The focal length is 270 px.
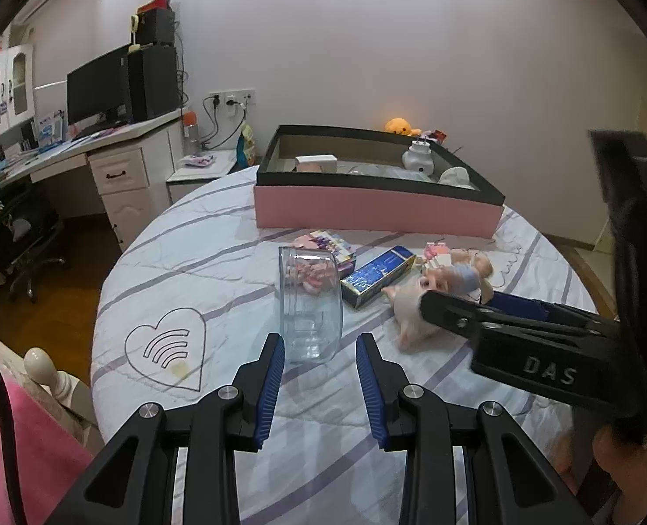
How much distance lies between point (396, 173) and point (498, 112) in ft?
4.91

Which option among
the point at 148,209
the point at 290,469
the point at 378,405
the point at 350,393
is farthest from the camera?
the point at 148,209

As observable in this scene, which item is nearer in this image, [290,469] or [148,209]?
[290,469]

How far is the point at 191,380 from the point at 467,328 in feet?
0.48

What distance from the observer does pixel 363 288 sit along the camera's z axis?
18.4 centimetres

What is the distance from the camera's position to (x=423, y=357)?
0.15 meters

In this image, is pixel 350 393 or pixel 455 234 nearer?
pixel 350 393

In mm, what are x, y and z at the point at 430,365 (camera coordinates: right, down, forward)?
(67, 63, 149)

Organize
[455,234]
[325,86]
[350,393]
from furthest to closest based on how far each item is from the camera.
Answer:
1. [325,86]
2. [455,234]
3. [350,393]

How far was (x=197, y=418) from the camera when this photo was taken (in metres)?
0.06

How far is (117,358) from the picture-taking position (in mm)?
128

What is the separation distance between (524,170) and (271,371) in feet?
6.58

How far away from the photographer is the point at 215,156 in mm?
1193

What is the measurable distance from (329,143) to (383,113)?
103.9 centimetres

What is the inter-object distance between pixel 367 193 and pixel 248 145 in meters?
1.12

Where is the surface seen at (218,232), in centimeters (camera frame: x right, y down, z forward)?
(-9.9, -2.9, 24.0)

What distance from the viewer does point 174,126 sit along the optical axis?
3.260ft

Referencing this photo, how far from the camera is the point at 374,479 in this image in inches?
3.75

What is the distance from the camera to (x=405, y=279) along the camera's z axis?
210 millimetres

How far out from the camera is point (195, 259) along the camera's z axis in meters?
0.21

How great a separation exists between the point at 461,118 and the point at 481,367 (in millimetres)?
1585

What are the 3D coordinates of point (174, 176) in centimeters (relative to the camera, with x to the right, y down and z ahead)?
(-65.9, -39.1, 102.8)

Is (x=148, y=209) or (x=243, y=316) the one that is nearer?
(x=243, y=316)
